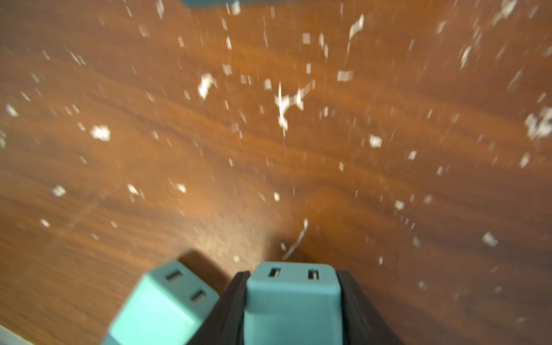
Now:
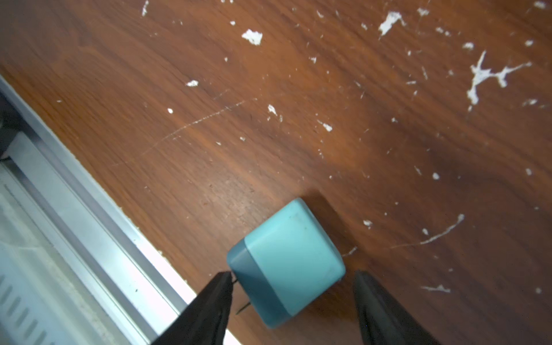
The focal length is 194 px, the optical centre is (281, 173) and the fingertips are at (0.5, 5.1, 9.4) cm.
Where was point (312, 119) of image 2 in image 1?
[167, 186]
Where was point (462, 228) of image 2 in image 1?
[310, 232]
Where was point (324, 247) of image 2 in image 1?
[175, 307]
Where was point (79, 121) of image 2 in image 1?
out of view
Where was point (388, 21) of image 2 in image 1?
[204, 86]
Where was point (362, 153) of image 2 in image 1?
[214, 199]
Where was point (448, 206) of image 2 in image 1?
[294, 218]
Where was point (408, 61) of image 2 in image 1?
[228, 112]
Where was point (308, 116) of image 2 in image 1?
[164, 185]
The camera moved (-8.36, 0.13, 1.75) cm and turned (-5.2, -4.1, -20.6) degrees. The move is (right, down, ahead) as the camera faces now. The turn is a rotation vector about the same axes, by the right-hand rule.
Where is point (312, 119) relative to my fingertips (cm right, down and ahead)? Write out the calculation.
Same point in image 1: (167, 186)
Lens distortion: small
Without the rotation = (167, 186) rotated by (5.2, 4.1, 20.6) degrees = (190, 131)
Disparity in x = 190 - 312 = -122 px
Pixels from centre = 190 - 281 = -91 px
Depth = (focal length * move right - pixels from centre * move ahead) / disparity = (194 * (-8.36) - (-91) * 1.75) / (-122) = (-1621.84 - (-159.25)) / (-122) = -1462.59 / (-122) = 12.0 cm
Right of the camera ~ 1.9 cm
Down from the camera ~ -3.1 cm
Offset = (right, down, depth) - fingertips = (1.9, -3.1, 12.0) - (0.5, 5.1, 9.4) = (1.4, -8.2, 2.6) cm
If I closed now, would that point be between the fingertips? no
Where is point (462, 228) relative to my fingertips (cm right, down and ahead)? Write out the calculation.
Same point in image 1: (310, 232)
Lens distortion: small
Without the rotation = (310, 232) rotated by (5.2, 4.1, 20.6) degrees = (304, 223)
Disparity in x = 304 - 462 = -158 px
Pixels from centre = 304 - 281 = 23 px
Depth = (focal length * move right - pixels from centre * move ahead) / disparity = (194 * (-8.36) - 23 * 1.75) / (-158) = (-1621.84 - 40.25) / (-158) = -1662.09 / (-158) = 10.5 cm
Right of the camera ~ 9.8 cm
Down from the camera ~ 2.8 cm
Offset = (right, down, depth) - fingertips = (9.8, 2.8, 10.5) - (0.5, 5.1, 9.4) = (9.3, -2.3, 1.1) cm
If I closed now, would that point be between the fingertips? no
